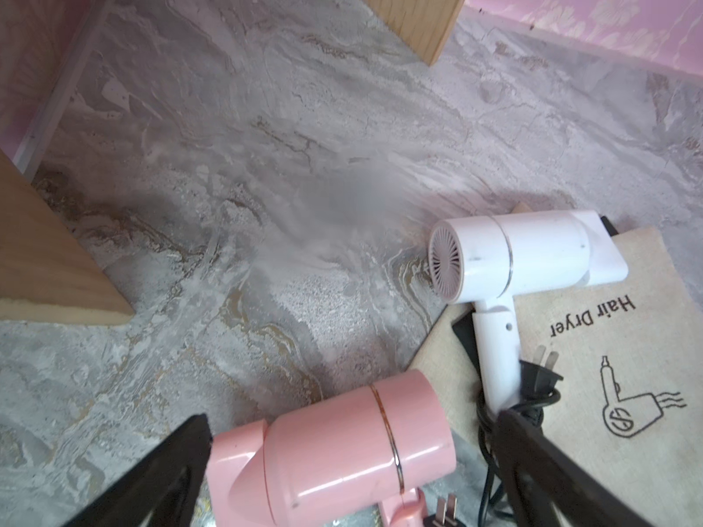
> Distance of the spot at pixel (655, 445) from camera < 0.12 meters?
No
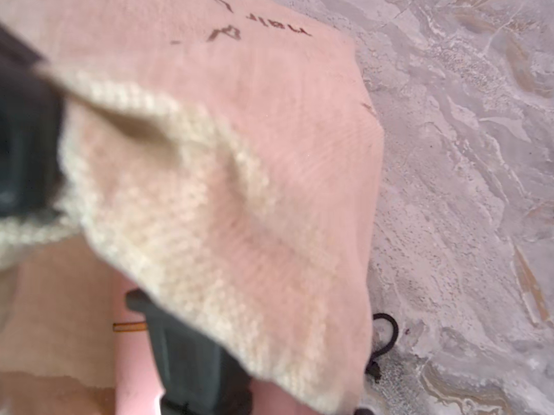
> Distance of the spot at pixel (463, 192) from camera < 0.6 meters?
Yes
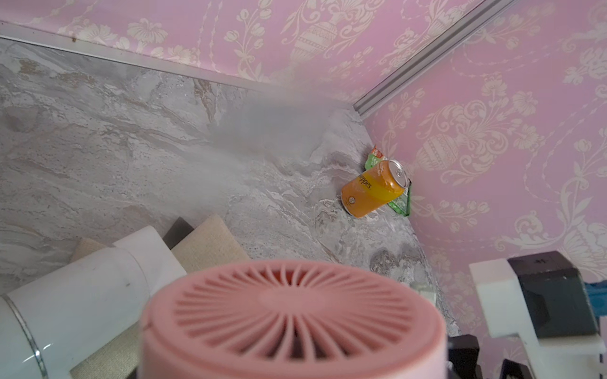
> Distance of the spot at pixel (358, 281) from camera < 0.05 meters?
No
